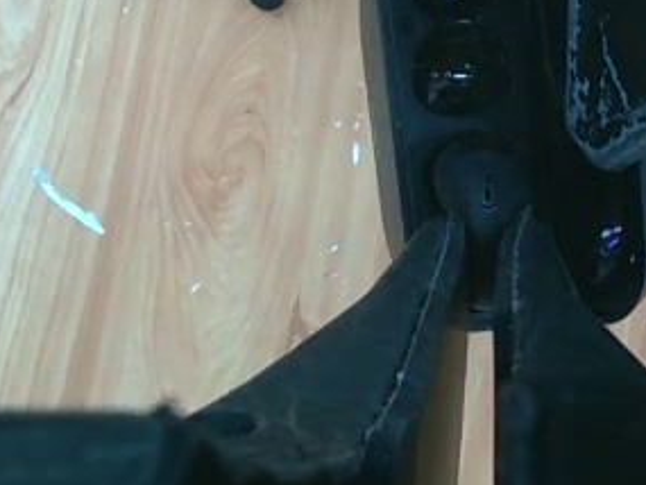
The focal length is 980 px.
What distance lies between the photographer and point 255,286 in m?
0.393

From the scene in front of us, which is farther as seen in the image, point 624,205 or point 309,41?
point 309,41

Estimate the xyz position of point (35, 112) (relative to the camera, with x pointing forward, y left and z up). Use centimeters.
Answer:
(37.1, 10.1, 4.8)

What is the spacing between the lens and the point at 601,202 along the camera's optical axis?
14.2 cm

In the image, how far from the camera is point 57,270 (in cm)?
38.3

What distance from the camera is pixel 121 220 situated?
0.382 metres

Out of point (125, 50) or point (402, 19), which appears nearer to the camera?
point (402, 19)

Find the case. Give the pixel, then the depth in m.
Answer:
(447, 30), 0.149 m

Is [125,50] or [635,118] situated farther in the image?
[125,50]

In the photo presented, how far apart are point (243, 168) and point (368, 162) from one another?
1.88 inches

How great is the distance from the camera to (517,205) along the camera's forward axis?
0.144m

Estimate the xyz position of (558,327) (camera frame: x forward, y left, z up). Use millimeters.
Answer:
(97, -24, -9)

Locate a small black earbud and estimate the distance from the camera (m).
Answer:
(481, 193), 0.144 m

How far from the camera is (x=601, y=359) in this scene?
89mm

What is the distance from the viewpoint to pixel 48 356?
0.388m

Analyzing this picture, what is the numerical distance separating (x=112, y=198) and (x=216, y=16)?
0.077 meters

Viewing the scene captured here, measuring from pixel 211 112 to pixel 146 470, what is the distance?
0.343 metres

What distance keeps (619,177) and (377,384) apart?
0.227 feet

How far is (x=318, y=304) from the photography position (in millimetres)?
397
